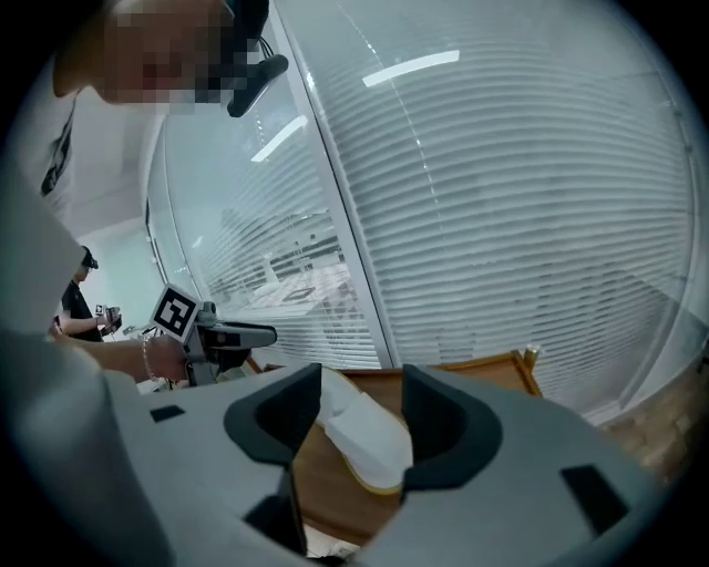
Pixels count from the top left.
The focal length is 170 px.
Along the viewing direction, how far away is the spot at pixel <459, 321>? Use metres. Round it. Answer in a sentence.
Its depth is about 0.33 m.
Along the viewing direction, how far away is the spot at pixel <512, 277>? Use metres. Round it. Answer in a sentence.
Its depth is about 0.25 m.
Along the viewing direction, how far away is the spot at pixel <219, 189>? Use metres. Round it. Answer in a sentence.
Its depth is about 0.46 m.
Along the viewing direction, how far away is the spot at pixel <244, 352>? Use metres. Round it. Answer in a sentence.
Its depth is about 0.24 m.
